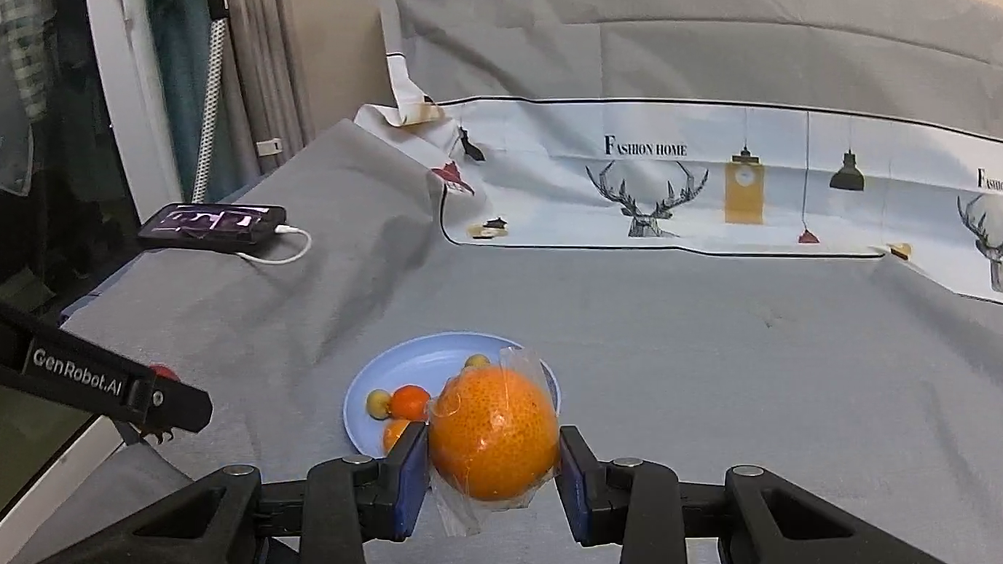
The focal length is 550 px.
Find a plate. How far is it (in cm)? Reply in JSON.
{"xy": [427, 361], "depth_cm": 55.9}
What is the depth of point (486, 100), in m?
0.82
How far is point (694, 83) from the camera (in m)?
0.72
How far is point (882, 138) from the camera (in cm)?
62.6
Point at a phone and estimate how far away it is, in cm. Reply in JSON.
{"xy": [229, 229], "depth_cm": 49.2}
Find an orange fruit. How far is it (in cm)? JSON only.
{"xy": [492, 423], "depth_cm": 12.3}
